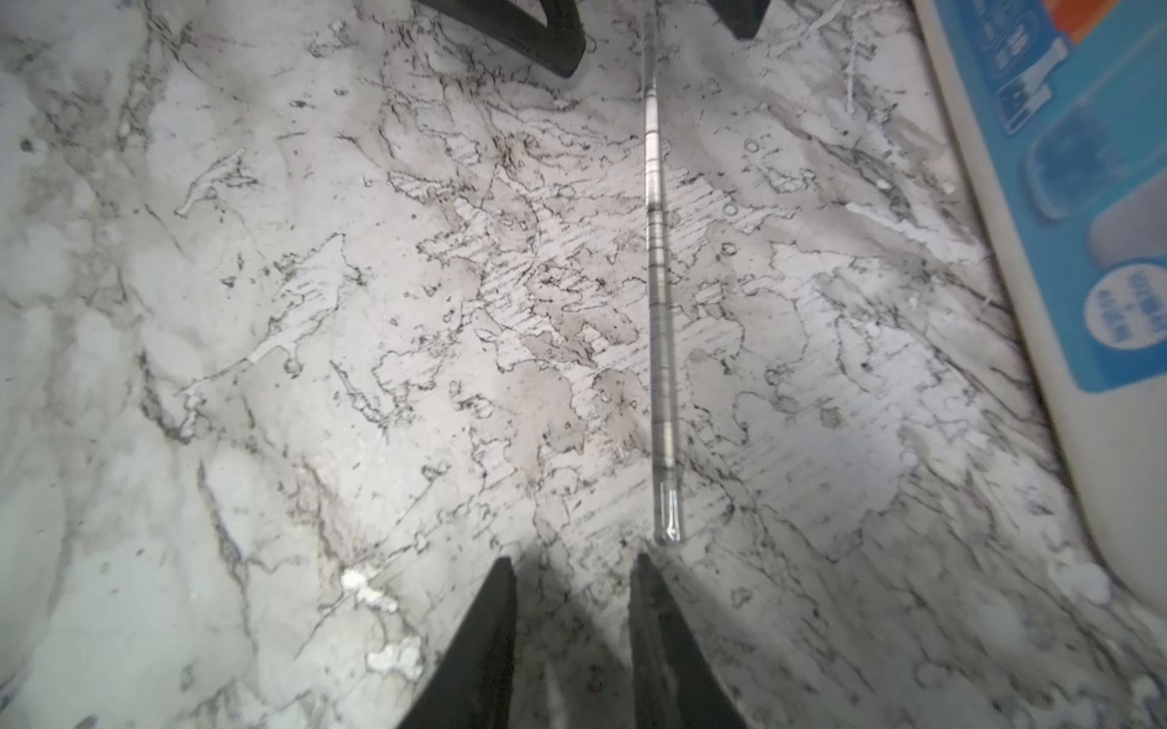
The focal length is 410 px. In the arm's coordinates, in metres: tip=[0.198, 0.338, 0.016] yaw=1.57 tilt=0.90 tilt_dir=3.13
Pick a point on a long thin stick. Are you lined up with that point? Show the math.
Long thin stick: at (662, 360)
Spot straight below the gripper: (561, 582)
Offset right in the picture ~ 0.031 m
Offset up in the picture ~ 0.054 m
Picture right, in the arm's axes = (cos(yaw), sin(yaw)) = (cos(1.57), sin(1.57)) = (0.001, 1.000)
Picture up, in the arm's axes = (-sin(yaw), cos(yaw)) = (-1.000, 0.001)
Move = offset right * picture right + offset up * picture up = 0.031 * (0.001, 1.000) + 0.054 * (-1.000, 0.001) = (-0.054, 0.031) m
Goal = tip + move = (0.198, 0.338) + (-0.054, 0.031) = (0.144, 0.369) m
Distance to move = sqrt((-0.054)**2 + 0.031**2) = 0.062 m
Lined up (within 0.02 m)? 0.062 >= 0.02, so no
